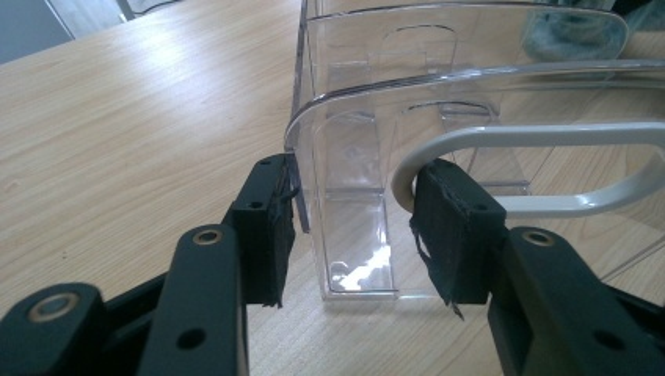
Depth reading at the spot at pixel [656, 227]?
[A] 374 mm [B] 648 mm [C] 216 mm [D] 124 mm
[C] 216 mm

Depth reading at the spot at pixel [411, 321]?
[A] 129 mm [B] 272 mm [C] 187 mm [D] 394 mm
[C] 187 mm

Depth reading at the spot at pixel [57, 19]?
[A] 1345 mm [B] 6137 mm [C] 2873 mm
[A] 1345 mm

